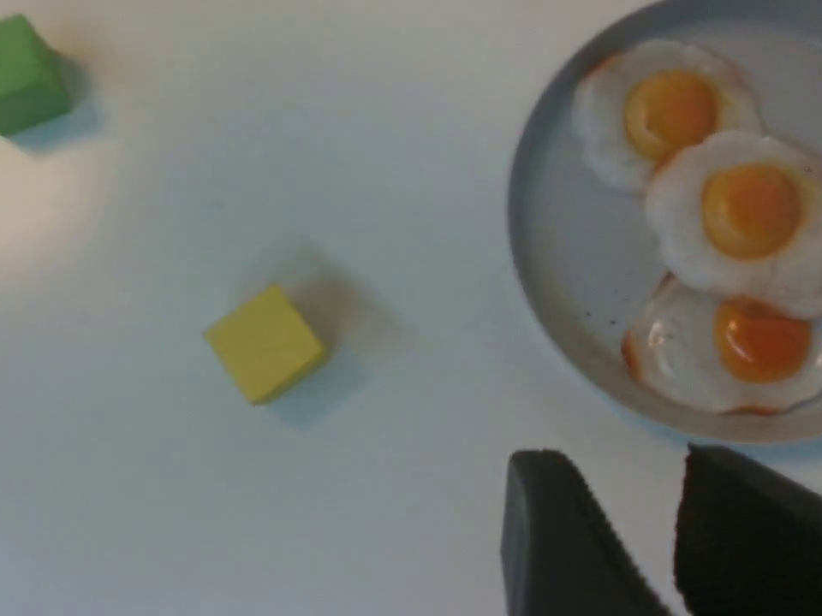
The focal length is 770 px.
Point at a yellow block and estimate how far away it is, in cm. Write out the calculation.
Pixel: (265, 342)
Opposite edges: (238, 307), (293, 383)
Span in pixels = sqrt((293 - 238)^2 + (383 - 307)^2) = 94 px
True span: about 3.7 cm
Depth = focal length * true span / span in pixels = 770 * 3.7 / 94 = 30.3 cm
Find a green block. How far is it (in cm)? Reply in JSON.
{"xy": [8, 72], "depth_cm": 32.6}
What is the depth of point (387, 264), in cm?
33.9
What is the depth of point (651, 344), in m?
0.32
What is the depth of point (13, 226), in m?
0.36
